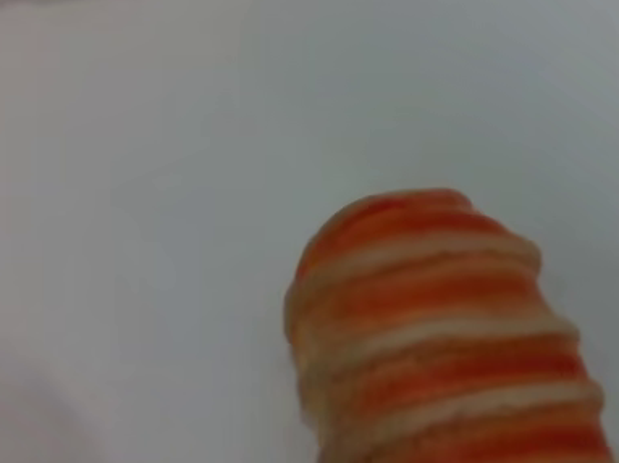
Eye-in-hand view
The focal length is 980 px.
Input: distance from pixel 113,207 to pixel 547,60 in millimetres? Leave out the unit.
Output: 137
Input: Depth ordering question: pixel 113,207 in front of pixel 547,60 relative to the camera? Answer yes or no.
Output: Yes.
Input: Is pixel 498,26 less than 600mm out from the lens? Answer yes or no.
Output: Yes.
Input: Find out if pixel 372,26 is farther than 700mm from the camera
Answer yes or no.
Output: No.
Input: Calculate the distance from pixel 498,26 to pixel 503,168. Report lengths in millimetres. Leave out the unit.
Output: 53
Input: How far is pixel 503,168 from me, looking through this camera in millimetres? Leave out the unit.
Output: 271
